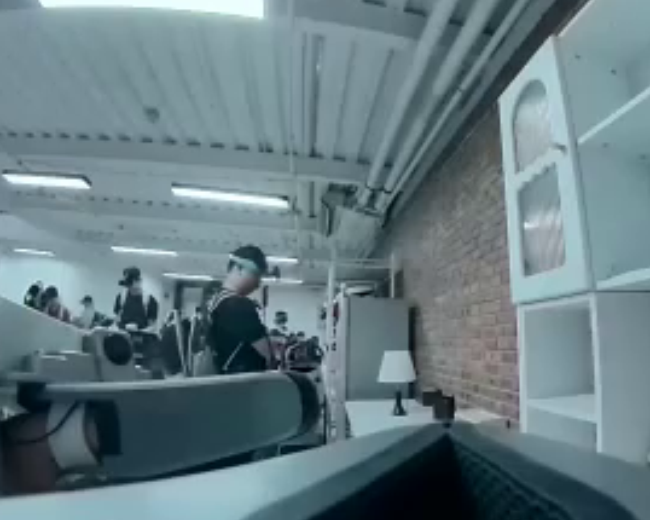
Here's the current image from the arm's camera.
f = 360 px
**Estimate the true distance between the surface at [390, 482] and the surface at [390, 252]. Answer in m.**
3.80m.

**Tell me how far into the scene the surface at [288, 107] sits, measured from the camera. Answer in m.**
2.83m.

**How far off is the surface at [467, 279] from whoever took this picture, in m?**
1.94m.

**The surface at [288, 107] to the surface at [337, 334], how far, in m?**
1.81m.

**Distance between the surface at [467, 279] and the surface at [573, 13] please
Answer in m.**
1.43m.

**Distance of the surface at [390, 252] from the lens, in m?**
3.83m.

